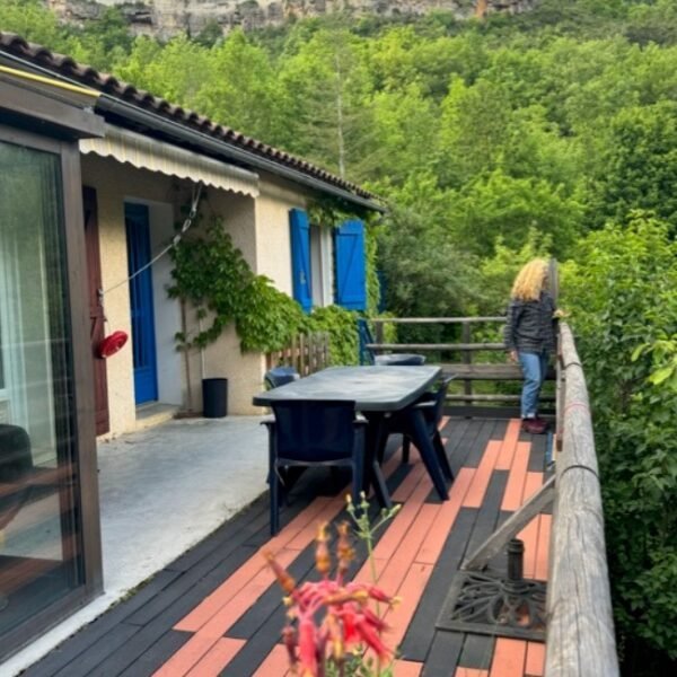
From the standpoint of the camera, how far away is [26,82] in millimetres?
2840

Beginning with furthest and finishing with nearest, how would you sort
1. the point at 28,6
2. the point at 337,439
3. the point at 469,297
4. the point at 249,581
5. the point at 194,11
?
the point at 194,11
the point at 28,6
the point at 469,297
the point at 337,439
the point at 249,581

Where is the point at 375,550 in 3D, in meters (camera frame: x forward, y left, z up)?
(4.05, -0.20, -1.16)

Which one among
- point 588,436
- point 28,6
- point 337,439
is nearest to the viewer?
point 588,436

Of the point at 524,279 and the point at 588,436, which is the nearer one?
the point at 588,436

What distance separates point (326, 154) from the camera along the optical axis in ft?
92.0

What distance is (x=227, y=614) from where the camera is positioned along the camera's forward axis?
3.28m

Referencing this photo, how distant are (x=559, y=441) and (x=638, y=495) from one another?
551 millimetres

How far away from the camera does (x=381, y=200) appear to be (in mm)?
12930

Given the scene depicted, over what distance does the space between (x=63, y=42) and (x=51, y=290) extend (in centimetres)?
3596

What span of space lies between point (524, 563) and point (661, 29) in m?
46.8

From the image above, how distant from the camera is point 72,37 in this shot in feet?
124

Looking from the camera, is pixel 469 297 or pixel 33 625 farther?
pixel 469 297

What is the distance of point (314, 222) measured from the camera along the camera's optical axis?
9969 millimetres

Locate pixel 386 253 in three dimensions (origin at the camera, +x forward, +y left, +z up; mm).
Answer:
(15156, -983, 1747)

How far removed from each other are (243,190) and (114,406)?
2.34 metres

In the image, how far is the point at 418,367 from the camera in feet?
21.1

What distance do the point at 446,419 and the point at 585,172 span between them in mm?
22631

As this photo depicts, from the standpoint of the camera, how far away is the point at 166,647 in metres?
2.97

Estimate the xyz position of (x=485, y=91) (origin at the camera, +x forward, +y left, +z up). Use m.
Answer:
(29.64, -5.90, 9.89)

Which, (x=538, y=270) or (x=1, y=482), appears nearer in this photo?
(x=1, y=482)

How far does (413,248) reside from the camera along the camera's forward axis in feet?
50.7

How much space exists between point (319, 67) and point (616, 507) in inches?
1108
